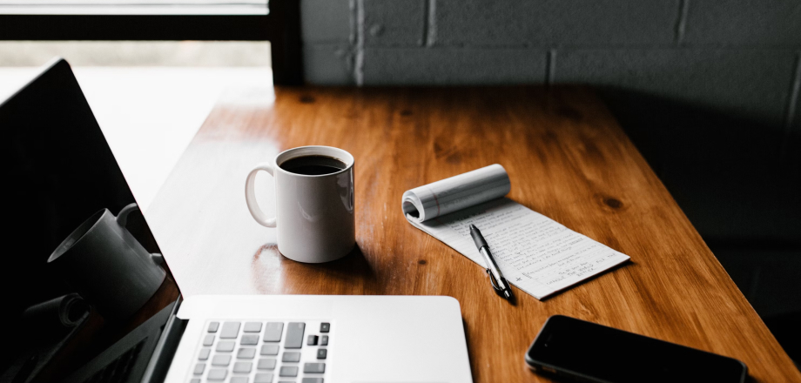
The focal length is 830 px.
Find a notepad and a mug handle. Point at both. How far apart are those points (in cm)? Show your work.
Notepad: at (506, 231), depth ≈ 90.2 cm
Mug handle: at (252, 195), depth ≈ 86.0 cm
Difference across the image ≈ 27.1 cm
Depth difference = 90.2 − 86.0 = 4.2 cm
Straight-line distance = √(difference across the image² + depth difference²) = √(27.1² + 4.2²) = 27.4 cm
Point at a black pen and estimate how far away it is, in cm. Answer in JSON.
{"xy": [490, 264], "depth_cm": 82.6}
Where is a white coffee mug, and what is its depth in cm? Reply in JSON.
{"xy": [309, 206], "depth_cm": 80.3}
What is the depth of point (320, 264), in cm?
83.9
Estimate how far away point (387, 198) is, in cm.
97.9
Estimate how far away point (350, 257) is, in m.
0.853
